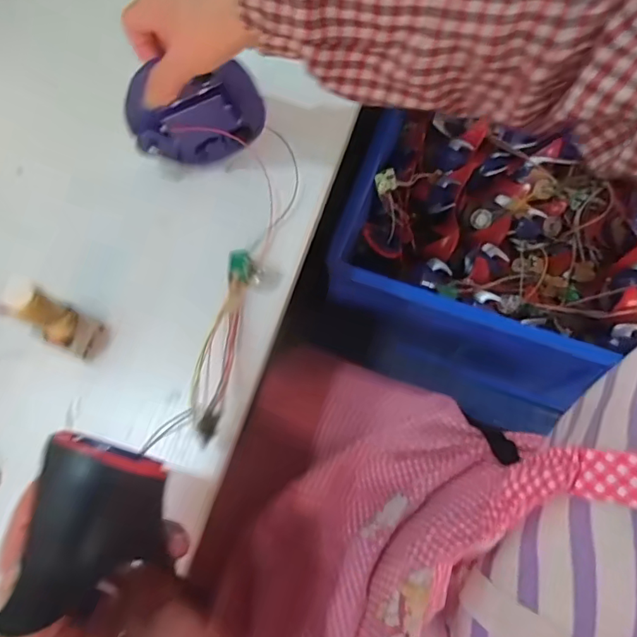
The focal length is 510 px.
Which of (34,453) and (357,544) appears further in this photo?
(357,544)

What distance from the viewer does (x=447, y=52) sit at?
0.298 meters

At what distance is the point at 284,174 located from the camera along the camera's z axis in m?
0.434

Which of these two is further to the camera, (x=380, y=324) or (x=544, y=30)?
(x=380, y=324)

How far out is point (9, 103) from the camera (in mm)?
470

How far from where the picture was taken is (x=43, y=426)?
381 mm

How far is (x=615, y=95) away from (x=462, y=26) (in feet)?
0.295

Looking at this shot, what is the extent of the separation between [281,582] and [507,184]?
58.3cm

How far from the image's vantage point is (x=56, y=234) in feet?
1.358

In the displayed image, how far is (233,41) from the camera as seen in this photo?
31.1 centimetres

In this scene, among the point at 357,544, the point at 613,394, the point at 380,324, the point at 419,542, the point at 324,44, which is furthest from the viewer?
the point at 380,324

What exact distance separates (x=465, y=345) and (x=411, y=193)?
221 mm

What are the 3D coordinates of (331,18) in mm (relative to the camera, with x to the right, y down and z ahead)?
(8, -185, 301)

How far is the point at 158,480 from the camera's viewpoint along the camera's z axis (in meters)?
0.253

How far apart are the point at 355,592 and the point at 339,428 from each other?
15.4cm

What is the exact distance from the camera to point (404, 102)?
337 mm

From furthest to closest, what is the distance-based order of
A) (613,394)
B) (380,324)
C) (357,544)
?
(380,324), (357,544), (613,394)

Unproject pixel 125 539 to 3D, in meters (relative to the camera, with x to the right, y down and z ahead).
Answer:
(-0.084, 0.095, 0.222)

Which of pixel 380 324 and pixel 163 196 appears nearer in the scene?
pixel 163 196

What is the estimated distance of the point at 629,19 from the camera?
0.850 feet

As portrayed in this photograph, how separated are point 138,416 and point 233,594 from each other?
0.780 feet

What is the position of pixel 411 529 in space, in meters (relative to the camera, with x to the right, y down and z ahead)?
(0.075, 0.172, 0.442)

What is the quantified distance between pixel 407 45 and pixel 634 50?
119 millimetres
